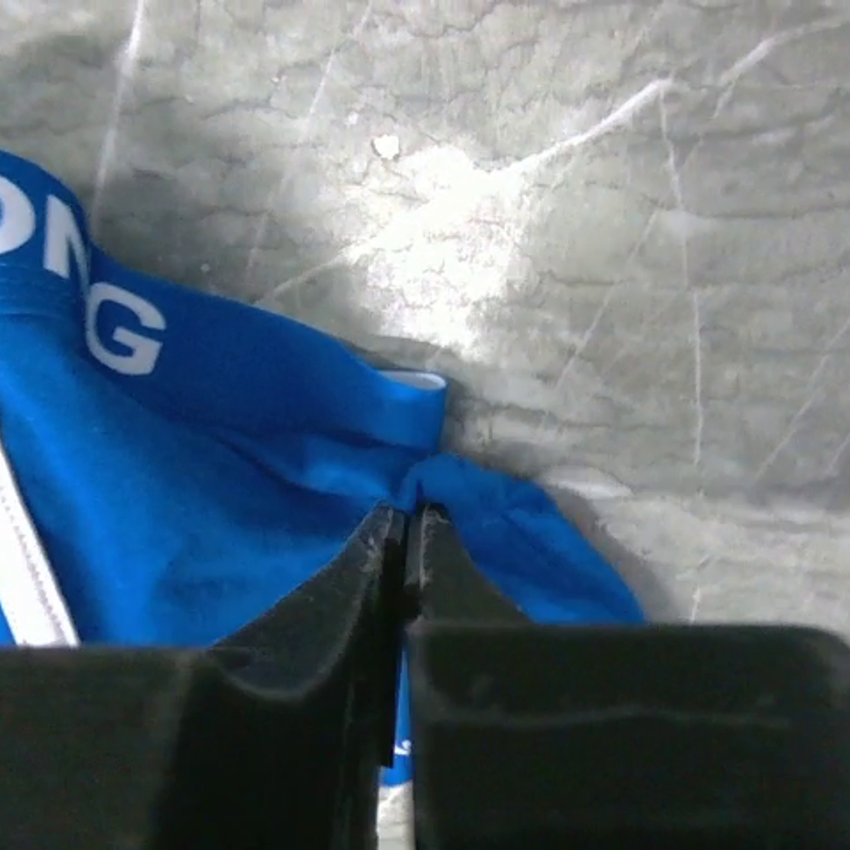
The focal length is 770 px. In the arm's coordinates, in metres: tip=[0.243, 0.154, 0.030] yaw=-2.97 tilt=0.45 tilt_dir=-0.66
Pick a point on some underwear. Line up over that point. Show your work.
Underwear: pixel (30, 450)
Where the gripper would land: (445, 465)
Offset right in the image ≈ -0.060 m
Offset up in the image ≈ 0.021 m
Image right, in the arm's axes = (cos(yaw), sin(yaw)) = (cos(-2.97), sin(-2.97)) = (-0.985, -0.171)
Image up, in the arm's axes = (-sin(yaw), cos(yaw)) = (0.171, -0.985)
Move = offset right × image right + offset up × image up = -0.060 × (-0.985, -0.171) + 0.021 × (0.171, -0.985) = (0.063, -0.010) m
Goal = tip + move = (0.243, 0.154) + (0.063, -0.010) = (0.306, 0.144) m
Distance to move = √(0.063² + (-0.010)²) = 0.064 m
Lined up to begin with (within 0.02 m)? 0.064 ≥ 0.02, so no
